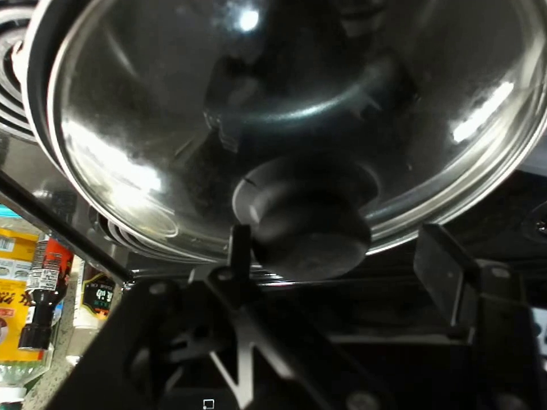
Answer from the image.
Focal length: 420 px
point [124, 306] depth from viewpoint: 103mm
depth of point [101, 275]: 660mm
camera range to point [23, 198]: 393mm
point [148, 312] distance to camera: 101mm
